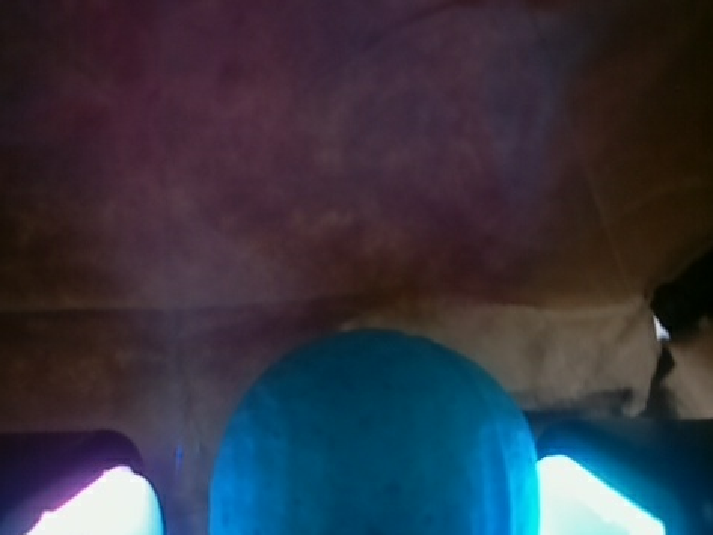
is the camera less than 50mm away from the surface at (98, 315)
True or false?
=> false
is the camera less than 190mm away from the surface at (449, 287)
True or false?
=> true
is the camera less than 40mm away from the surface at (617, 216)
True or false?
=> false
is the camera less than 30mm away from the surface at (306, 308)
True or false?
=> false
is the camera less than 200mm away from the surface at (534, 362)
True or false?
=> true
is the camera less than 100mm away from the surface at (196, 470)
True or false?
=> true
